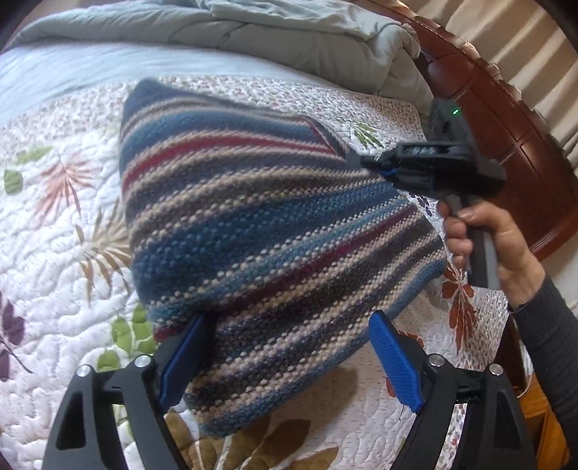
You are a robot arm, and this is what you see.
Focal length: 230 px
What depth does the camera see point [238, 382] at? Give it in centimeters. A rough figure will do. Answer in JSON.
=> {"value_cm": 10}
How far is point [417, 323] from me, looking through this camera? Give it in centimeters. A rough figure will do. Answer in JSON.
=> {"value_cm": 22}
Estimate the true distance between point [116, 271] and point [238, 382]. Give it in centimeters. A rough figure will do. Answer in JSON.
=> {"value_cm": 11}
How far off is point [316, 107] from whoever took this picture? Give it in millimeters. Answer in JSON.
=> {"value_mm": 391}
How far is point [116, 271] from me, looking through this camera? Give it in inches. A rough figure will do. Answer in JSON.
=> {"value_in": 5}
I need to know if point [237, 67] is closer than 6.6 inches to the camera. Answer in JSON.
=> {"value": false}
